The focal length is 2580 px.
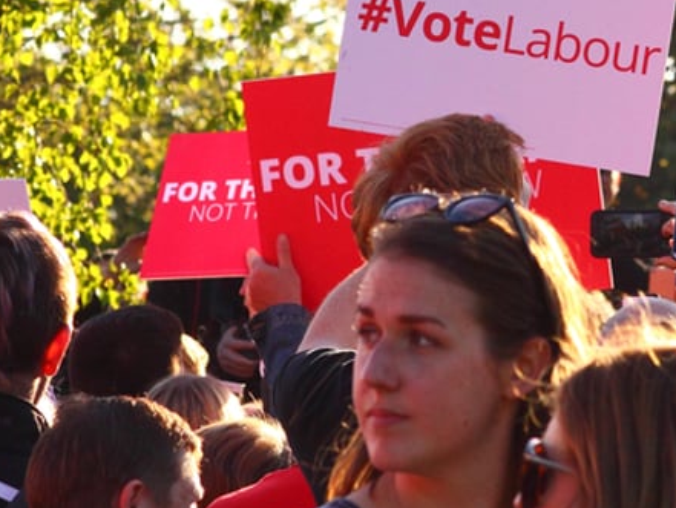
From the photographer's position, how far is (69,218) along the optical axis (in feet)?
53.1

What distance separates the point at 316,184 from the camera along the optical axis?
6924 mm

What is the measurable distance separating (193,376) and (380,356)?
2.98 metres

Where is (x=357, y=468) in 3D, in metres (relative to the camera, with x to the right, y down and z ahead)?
(0.03, 0.30, 3.68)

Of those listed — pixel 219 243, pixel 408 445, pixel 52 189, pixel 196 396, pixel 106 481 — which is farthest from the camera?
pixel 52 189

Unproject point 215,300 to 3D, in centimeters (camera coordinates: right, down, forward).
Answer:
(-52, 20, 1118)

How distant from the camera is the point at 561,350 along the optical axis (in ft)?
11.9

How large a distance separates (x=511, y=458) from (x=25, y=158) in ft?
41.1

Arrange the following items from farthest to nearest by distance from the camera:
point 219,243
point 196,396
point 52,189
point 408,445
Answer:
point 52,189 > point 219,243 > point 196,396 > point 408,445

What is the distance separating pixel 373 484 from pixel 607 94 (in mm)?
3658

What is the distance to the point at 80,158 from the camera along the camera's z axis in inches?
638

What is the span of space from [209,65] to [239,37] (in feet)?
27.0

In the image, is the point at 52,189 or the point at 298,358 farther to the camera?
the point at 52,189

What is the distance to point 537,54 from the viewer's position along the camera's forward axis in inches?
281

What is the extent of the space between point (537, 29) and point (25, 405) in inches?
104

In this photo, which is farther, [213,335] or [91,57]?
[91,57]

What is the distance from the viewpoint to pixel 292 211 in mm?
6866

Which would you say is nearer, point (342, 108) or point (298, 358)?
point (298, 358)

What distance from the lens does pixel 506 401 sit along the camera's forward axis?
3.60 metres

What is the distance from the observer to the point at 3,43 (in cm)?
1565

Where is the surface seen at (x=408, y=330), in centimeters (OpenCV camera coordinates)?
(10, 10, 355)

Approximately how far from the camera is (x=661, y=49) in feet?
23.5

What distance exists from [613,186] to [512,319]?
3830mm
